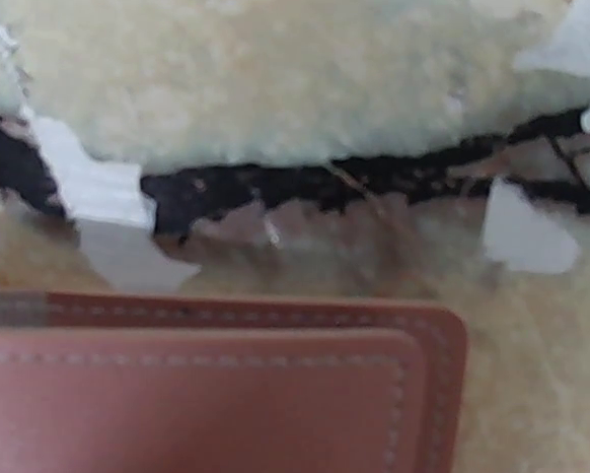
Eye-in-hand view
camera depth of the surface at (x=357, y=354): 81 millimeters
distance the surface at (x=311, y=339) to the surface at (x=539, y=61): 47 millimeters
spatial distance the surface at (x=474, y=438) to the surface at (x=484, y=290): 23 millimeters
depth of the surface at (x=311, y=339): 80 millimeters
